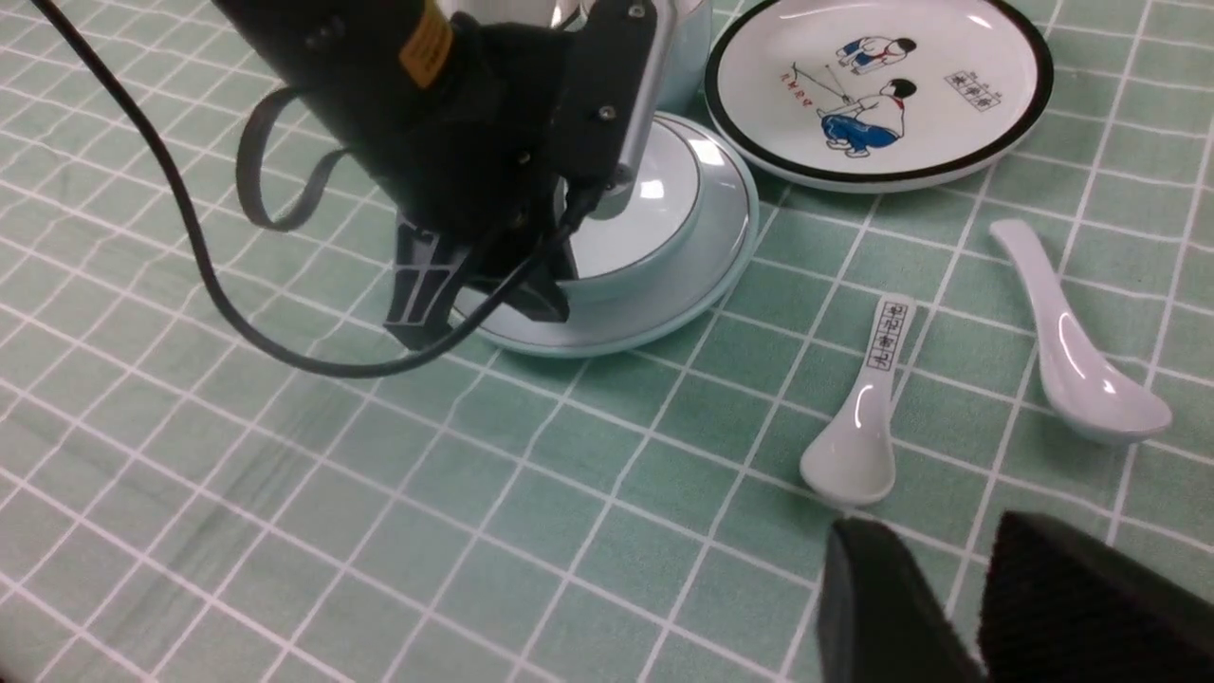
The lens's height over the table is 35.0 cm.
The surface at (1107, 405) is 1.9 cm above the table.
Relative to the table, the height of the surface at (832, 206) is 0.0 cm.
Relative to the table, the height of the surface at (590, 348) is 1.9 cm.
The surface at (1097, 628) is 25.0 cm above the table.
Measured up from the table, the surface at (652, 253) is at 5.0 cm.
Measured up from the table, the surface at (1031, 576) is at 24.3 cm.
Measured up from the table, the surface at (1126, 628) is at 25.4 cm.
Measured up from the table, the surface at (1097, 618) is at 25.0 cm.
